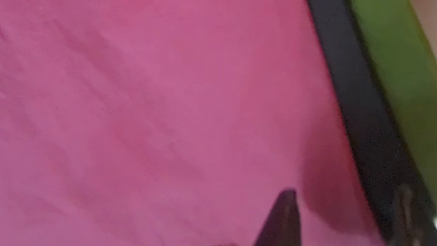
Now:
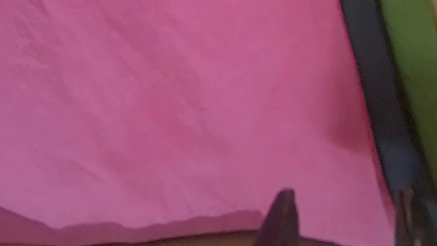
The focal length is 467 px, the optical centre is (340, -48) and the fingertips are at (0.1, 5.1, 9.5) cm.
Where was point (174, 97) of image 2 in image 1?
[141, 120]
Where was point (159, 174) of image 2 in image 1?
[129, 206]
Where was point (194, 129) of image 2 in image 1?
[163, 154]
